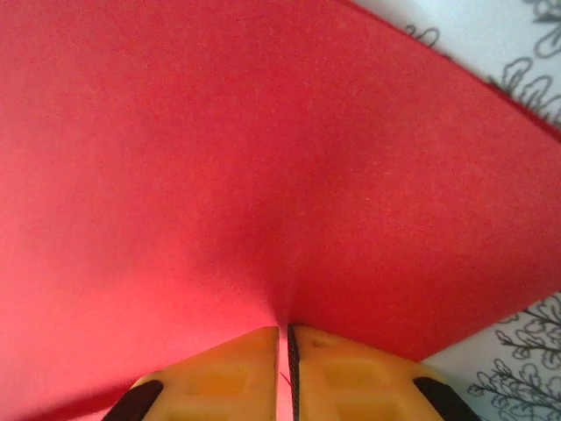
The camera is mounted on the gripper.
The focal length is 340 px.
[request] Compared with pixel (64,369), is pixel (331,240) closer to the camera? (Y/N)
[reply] Y
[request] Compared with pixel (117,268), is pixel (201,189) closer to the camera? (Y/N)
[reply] Y
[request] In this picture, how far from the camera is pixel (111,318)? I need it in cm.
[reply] 10.4 cm
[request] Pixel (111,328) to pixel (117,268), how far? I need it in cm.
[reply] 2.5 cm
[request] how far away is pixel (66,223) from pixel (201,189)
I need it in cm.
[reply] 4.5 cm
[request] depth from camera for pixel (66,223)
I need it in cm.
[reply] 9.2 cm
